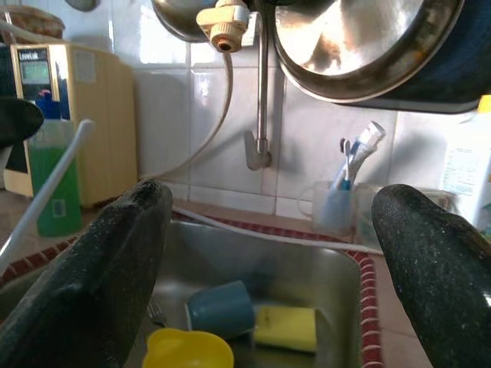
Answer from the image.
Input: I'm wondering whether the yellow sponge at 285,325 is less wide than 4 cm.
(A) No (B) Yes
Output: A
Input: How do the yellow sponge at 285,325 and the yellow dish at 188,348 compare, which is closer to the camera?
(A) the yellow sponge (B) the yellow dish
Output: B
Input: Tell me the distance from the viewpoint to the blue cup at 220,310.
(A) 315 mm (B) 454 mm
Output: B
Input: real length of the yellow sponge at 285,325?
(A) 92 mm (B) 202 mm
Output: A
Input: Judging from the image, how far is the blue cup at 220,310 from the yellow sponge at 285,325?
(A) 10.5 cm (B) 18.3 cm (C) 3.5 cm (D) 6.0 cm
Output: A
